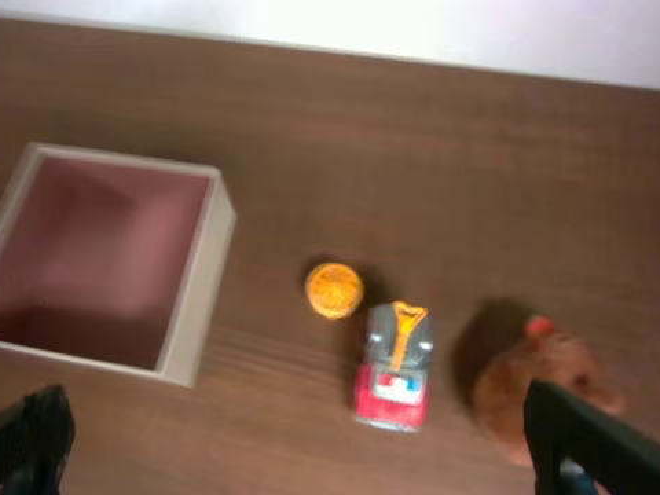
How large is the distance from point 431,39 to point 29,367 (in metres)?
0.59

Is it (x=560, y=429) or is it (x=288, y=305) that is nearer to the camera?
(x=560, y=429)

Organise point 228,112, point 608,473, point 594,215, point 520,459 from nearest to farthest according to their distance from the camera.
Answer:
point 608,473
point 520,459
point 594,215
point 228,112

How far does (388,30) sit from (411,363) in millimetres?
411

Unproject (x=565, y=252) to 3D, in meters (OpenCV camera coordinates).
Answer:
(0.245, 0.005, 0.491)

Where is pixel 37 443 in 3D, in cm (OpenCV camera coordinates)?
(-5.5, 3.7, 7.8)

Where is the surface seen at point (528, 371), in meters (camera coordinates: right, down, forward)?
(0.160, 0.101, 0.379)

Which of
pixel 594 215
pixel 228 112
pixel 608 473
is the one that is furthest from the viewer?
pixel 228 112

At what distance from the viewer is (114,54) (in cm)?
58.2

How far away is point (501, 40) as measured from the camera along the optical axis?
1.814 feet

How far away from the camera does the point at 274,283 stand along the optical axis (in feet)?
1.52

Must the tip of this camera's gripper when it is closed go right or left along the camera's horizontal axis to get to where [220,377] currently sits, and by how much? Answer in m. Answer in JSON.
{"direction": "left", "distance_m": 0.097}

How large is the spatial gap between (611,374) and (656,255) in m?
0.14

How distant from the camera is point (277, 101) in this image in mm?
559

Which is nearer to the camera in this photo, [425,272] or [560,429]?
[560,429]

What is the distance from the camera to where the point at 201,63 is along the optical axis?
1.904ft

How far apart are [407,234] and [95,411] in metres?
0.36

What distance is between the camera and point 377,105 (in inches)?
22.12

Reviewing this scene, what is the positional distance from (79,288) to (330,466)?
0.31m

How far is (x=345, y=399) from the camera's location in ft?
1.39

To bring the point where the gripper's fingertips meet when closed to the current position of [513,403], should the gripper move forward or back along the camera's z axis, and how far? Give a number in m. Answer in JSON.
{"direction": "forward", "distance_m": 0.278}

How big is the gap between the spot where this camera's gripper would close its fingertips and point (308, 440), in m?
0.34

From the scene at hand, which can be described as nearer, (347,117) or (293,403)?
(293,403)

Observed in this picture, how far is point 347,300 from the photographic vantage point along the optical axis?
0.43 meters

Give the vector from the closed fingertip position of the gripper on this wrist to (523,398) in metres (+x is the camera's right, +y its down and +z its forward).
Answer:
(0.161, 0.085, 0.274)

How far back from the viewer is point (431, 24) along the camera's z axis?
0.55 metres

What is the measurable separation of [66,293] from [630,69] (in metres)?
0.70
